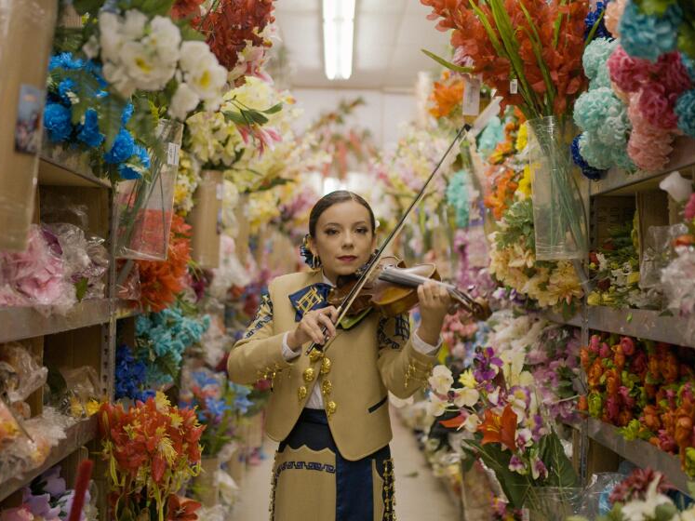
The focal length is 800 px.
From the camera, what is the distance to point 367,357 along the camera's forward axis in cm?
231

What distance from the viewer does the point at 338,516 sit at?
2.20 metres

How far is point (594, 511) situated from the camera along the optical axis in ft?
6.47

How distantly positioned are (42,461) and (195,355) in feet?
8.37

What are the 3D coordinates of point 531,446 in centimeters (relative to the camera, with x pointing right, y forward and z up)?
(52, 224, -52)

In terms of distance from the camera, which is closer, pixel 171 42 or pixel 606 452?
pixel 171 42

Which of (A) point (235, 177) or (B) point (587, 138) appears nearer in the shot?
(B) point (587, 138)

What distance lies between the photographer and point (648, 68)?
5.05 feet

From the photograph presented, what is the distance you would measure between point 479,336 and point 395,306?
5.52 ft

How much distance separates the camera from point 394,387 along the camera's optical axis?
2232 millimetres

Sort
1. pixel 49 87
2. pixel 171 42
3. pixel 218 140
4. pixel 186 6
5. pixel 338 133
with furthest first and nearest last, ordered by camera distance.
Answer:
pixel 338 133, pixel 218 140, pixel 186 6, pixel 49 87, pixel 171 42

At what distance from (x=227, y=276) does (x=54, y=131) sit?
9.01ft

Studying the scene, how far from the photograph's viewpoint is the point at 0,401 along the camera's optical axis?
60.8 inches

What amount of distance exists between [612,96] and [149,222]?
4.51 feet

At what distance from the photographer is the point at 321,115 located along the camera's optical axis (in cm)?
903

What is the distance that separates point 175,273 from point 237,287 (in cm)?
240

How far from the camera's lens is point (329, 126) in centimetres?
948

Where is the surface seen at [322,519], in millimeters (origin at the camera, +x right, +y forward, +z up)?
(-69, 2208, -716)

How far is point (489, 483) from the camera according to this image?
340 centimetres

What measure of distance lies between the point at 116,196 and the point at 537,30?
133 centimetres

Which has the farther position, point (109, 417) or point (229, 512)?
point (229, 512)

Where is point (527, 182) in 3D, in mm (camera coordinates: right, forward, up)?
(587, 2605, 254)

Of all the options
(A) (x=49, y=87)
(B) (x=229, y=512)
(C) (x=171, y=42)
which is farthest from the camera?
(B) (x=229, y=512)
